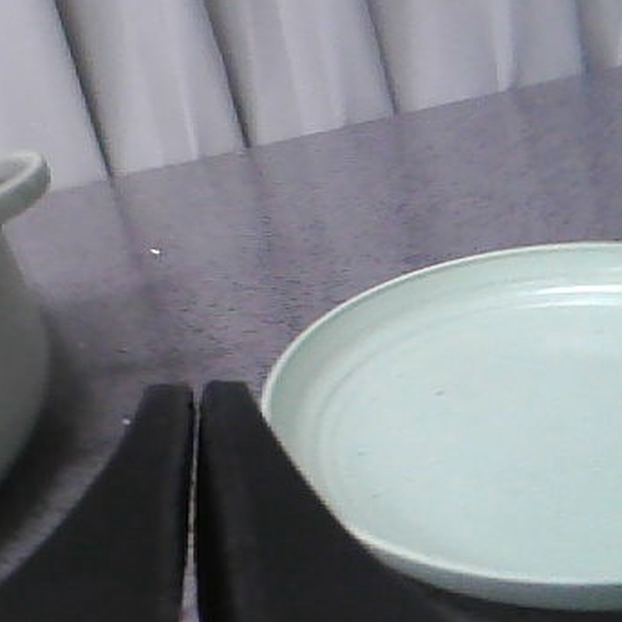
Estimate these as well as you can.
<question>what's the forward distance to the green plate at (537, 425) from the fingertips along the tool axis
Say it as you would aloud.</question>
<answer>seventeen centimetres</answer>
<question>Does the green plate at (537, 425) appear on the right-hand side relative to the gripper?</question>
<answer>yes</answer>
